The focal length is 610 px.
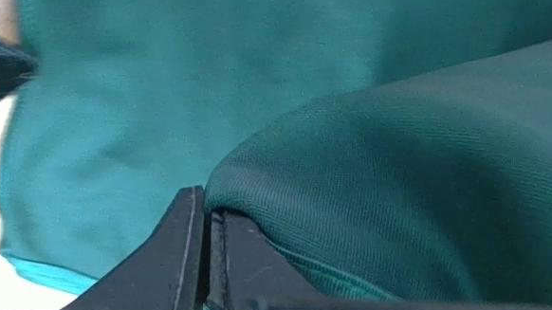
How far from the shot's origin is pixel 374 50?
25.6 centimetres

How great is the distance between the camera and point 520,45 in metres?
0.250

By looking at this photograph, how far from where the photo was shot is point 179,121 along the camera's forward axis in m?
0.277

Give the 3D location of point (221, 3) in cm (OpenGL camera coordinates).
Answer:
(-2.4, 6.4, -25.5)

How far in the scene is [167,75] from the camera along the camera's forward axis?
270mm

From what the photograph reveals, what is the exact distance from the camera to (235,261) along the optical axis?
0.099 meters

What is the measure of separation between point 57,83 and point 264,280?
217mm

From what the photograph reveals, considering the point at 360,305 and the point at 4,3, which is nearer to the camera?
the point at 360,305

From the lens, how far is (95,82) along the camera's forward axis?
0.275 metres

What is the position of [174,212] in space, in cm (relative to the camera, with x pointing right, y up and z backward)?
(-2.1, -1.2, -12.5)

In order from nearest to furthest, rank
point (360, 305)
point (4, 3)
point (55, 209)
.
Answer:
point (360, 305)
point (4, 3)
point (55, 209)

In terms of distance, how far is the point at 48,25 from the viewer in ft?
0.877

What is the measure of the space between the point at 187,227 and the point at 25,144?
20.6 cm

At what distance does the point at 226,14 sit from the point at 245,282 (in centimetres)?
18.5

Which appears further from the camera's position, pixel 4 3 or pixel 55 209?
pixel 55 209

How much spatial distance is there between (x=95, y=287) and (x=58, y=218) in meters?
0.235

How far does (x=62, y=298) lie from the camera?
32.1 cm

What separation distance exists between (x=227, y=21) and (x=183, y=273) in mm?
181

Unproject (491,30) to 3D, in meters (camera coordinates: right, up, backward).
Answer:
(0.083, 0.049, -0.248)

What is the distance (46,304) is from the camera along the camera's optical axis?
1.062 ft

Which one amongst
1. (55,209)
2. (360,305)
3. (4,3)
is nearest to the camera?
(360,305)
